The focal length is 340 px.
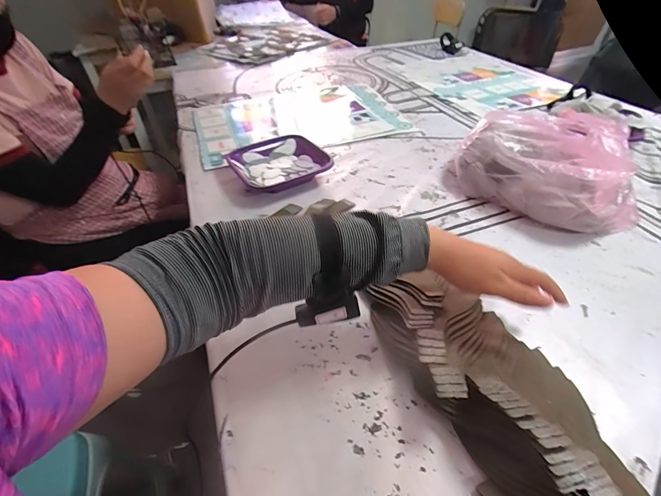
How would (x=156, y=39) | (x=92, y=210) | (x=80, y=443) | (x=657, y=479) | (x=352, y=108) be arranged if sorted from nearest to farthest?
(x=657, y=479) < (x=80, y=443) < (x=92, y=210) < (x=352, y=108) < (x=156, y=39)

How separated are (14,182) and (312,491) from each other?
84.8cm

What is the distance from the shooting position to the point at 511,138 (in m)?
0.64

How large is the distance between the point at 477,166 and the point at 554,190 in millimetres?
135

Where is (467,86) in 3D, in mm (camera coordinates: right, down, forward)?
(470, -554, 1179)

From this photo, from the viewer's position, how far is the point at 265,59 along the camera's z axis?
154.1cm

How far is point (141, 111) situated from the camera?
2.36 metres

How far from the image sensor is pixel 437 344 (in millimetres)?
371

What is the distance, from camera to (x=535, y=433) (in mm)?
287

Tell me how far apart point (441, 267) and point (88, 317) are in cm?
30.8

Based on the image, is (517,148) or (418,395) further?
(517,148)

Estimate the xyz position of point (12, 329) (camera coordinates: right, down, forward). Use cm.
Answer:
(-17.5, 4.5, 18.9)

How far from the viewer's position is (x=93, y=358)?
0.22 m

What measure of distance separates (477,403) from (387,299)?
168 mm

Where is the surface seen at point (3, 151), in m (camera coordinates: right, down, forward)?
(-0.622, -0.183, 0.653)

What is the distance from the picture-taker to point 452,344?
37.5 centimetres

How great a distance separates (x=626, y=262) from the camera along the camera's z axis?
52.2cm

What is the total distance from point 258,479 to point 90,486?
1.957 feet

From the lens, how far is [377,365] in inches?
15.98

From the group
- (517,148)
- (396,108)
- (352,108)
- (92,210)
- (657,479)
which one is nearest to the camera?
(657,479)

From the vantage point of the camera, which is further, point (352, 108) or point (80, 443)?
point (352, 108)

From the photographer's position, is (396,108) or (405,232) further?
(396,108)

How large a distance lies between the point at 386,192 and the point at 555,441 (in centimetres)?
48.9
